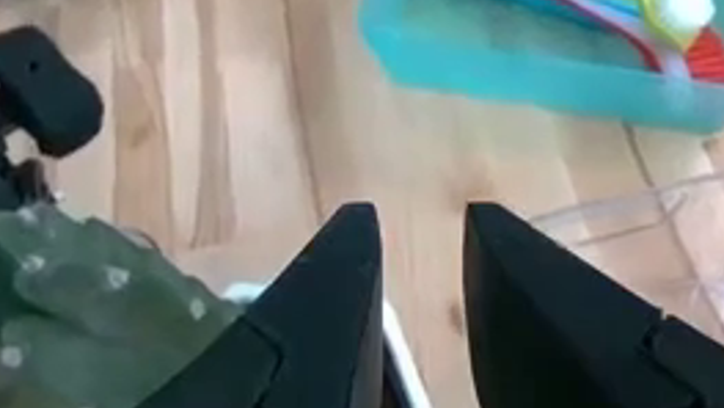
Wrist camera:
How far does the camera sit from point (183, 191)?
62.3 cm
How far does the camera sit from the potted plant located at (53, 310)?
21.4 cm
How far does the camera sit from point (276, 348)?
7.1 cm
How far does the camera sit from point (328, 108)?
63.4 cm
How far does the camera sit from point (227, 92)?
65.5 cm
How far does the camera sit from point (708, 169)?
56.6 cm
